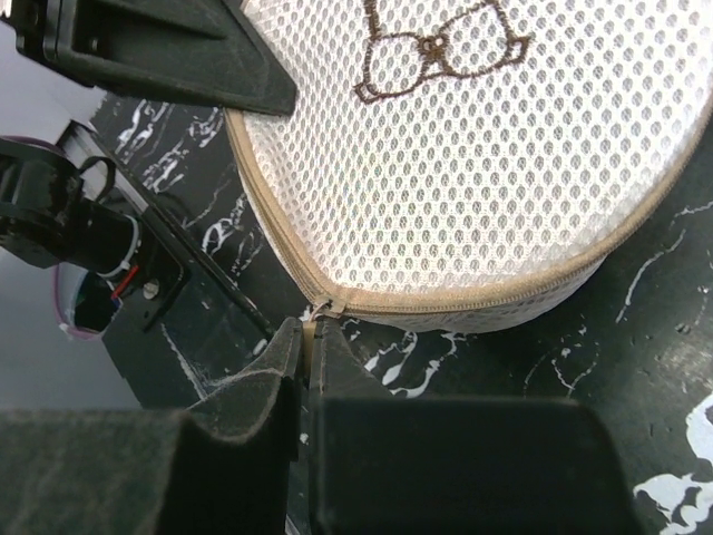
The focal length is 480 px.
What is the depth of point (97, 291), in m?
0.494
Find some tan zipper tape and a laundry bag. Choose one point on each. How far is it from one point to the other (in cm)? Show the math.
Tan zipper tape: at (359, 301), depth: about 14.5 cm
Laundry bag: at (477, 155), depth: about 14.7 cm
Gap in the image plane: about 5.7 cm
Depth gap = 14.7 - 14.5 = 0.2 cm
Straight-line distance = sqrt(gap in the image plane^2 + depth gap^2) = sqrt(5.7^2 + 0.2^2) = 5.7 cm
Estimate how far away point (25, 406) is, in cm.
50.5
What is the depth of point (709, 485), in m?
0.195
